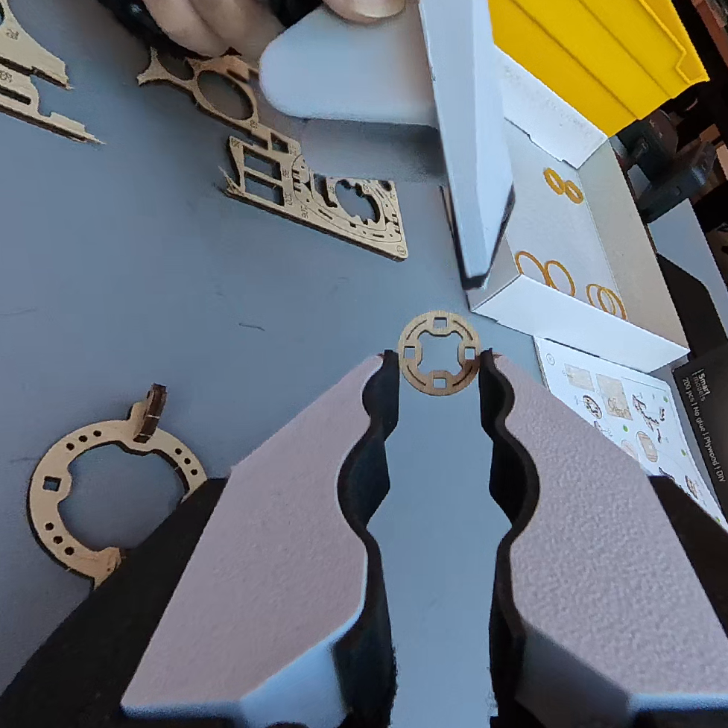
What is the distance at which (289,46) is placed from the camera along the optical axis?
163 mm

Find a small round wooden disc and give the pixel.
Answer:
(438, 352)

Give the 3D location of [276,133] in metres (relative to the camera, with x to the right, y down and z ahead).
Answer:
(-0.031, -0.092, 0.259)

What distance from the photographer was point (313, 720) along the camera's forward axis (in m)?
0.068

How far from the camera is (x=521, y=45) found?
39.7 centimetres

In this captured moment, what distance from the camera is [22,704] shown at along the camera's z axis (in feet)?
0.219

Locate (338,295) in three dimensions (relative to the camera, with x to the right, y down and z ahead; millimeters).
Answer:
(-7, -26, 239)

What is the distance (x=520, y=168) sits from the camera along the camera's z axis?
0.396 m

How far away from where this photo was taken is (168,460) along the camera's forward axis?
0.169m

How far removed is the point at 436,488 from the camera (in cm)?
22.1

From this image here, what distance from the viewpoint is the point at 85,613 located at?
0.252ft
